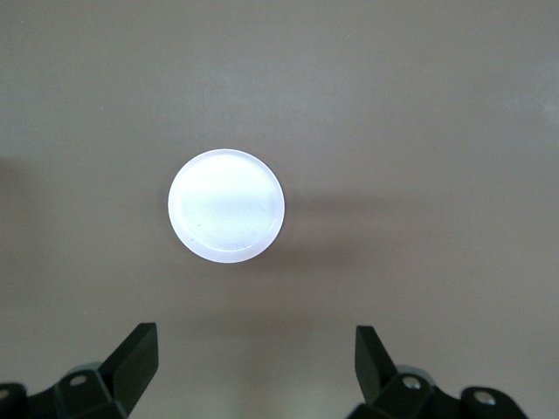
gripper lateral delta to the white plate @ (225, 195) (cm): 7.6 left
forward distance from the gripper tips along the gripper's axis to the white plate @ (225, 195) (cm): 39.5
